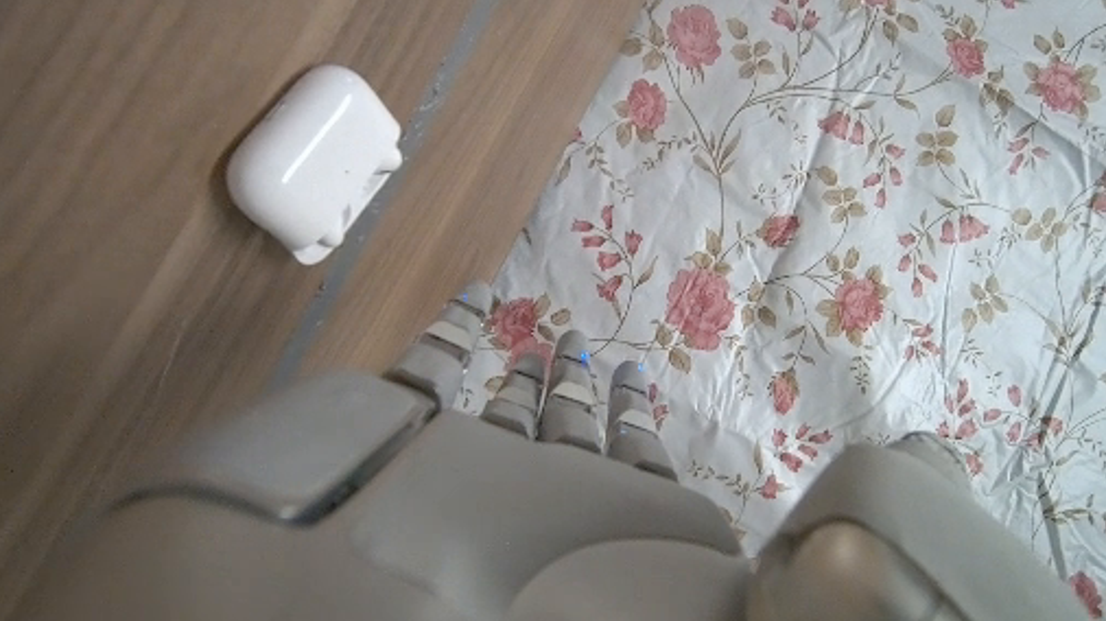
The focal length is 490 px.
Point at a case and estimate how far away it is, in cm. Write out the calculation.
Position in the image: (311, 162)
Edge pixels: (260, 226), (376, 98)
Span in the image = √((376 − 260)² + (226 − 98)²) = 173 px
Physical span ≈ 5.8 cm
Depth = focal length × physical span / span in the image = 490 × 5.8 / 173 = 16.4 cm
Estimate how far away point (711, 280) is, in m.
0.541
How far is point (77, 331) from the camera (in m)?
0.138
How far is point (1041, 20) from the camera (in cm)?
55.2
